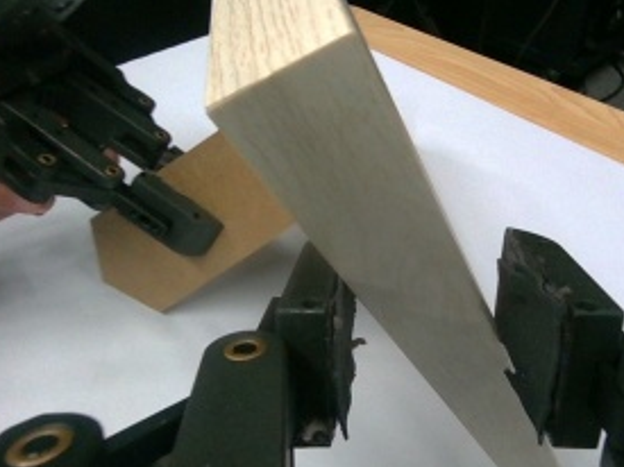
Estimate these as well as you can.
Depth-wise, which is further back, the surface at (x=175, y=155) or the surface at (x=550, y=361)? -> surface at (x=175, y=155)
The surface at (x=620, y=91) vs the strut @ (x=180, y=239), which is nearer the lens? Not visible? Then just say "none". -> strut @ (x=180, y=239)
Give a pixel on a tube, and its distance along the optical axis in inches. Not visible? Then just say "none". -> none
